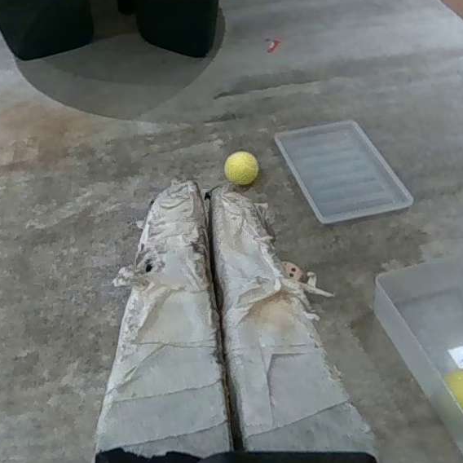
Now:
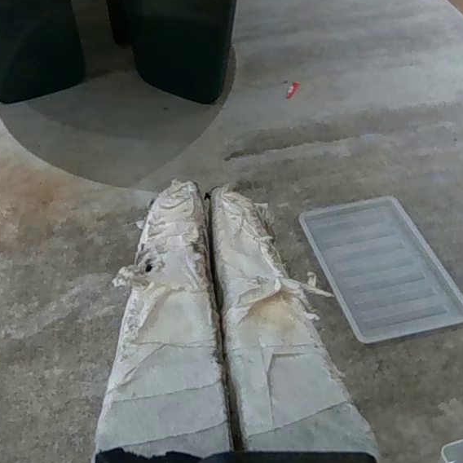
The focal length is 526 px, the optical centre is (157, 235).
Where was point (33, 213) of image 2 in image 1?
[51, 141]
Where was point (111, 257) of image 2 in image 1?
[117, 170]
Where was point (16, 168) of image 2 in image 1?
[35, 108]
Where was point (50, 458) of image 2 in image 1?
[69, 308]
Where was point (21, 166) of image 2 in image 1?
[39, 107]
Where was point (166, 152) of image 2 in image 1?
[164, 94]
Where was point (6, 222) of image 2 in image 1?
[28, 147]
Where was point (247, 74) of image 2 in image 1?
[234, 34]
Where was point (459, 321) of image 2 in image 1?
[401, 207]
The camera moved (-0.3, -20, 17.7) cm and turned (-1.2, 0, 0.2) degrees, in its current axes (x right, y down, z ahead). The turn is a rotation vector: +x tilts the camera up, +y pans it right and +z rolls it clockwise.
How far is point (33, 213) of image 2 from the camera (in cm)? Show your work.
Match in image 1: (51, 141)
Lens distortion: small
Without the rotation = (51, 141) rotated by (1.2, 0, -0.2) degrees = (50, 130)
Shift in y = 130 - 213 = -83 px
Pixels from centre = 130 - 235 = -105 px
Depth = (focal length * move down - pixels from centre * move ahead) / shift = (526 * (-20) - (-105) * 17.7) / (-83) = (-10520 - (-1858.5)) / (-83) = -8661.5 / (-83) = 104.4 cm
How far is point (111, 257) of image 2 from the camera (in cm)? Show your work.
Match in image 1: (117, 170)
Lens distortion: small
Without the rotation = (117, 170) rotated by (1.2, 0, -0.2) degrees = (117, 159)
Shift in y = 159 - 257 = -98 px
Pixels from centre = 159 - 235 = -76 px
Depth = (focal length * move down - pixels from centre * move ahead) / shift = (526 * (-20) - (-76) * 17.7) / (-98) = (-10520 - (-1345.2)) / (-98) = -9174.8 / (-98) = 93.6 cm
